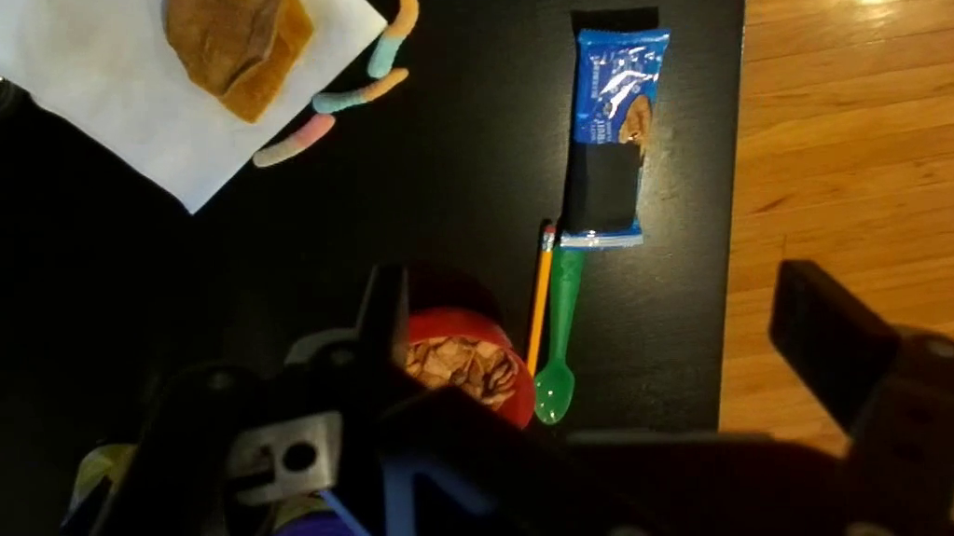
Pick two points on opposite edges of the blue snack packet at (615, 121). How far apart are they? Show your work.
Physical span ≈ 13.1 cm
Edges: (605, 247), (623, 33)
Span in pixels = √((623 - 605)² + (247 - 33)²) = 215 px
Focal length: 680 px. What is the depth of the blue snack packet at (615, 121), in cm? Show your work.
Depth = focal length · physical span / span in pixels = 680 · 13.1 / 215 = 41.4 cm
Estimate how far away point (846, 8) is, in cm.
128.3
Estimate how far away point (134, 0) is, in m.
0.352
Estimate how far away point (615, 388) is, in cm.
53.6
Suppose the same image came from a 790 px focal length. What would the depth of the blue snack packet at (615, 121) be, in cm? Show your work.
Depth = focal length · physical span / span in pixels = 790 · 13.1 / 215 = 48.1 cm
